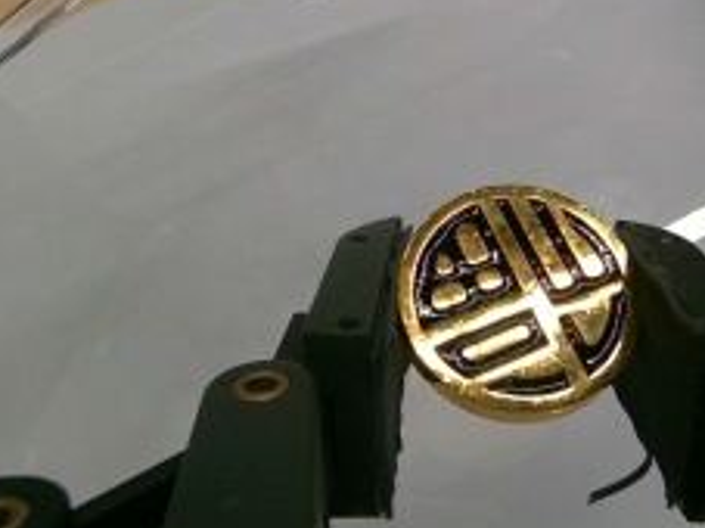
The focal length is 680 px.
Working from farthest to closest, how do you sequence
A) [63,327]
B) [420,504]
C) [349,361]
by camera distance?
1. [63,327]
2. [420,504]
3. [349,361]

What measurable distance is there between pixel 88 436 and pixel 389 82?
5.62 inches

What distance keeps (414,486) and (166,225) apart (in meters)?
0.106

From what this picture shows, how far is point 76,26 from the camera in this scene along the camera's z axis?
0.247 m

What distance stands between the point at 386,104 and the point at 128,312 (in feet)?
0.344

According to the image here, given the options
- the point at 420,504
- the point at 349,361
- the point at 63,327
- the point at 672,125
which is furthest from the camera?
the point at 672,125

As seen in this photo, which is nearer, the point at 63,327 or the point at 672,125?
the point at 63,327

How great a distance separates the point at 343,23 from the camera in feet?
0.810

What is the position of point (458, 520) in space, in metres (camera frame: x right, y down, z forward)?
(0.028, 0.066, 0.173)

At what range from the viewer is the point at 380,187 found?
0.216 metres

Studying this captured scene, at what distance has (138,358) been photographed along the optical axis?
0.194 metres

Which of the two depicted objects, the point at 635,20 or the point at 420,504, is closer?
the point at 420,504

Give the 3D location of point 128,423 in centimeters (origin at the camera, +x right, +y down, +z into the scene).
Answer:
(-5.7, 4.1, 18.6)

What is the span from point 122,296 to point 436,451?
0.098 meters

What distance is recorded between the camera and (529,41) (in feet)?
0.796

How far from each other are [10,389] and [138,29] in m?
0.128

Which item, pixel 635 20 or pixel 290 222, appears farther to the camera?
pixel 635 20

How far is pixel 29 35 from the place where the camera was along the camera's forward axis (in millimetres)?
246

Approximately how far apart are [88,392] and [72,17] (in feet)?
0.450

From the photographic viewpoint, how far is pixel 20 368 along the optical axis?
0.194m

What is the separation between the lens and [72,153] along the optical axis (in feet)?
0.734

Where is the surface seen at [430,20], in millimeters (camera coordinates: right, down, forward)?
(29, -91, 248)

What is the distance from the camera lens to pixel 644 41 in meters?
0.243
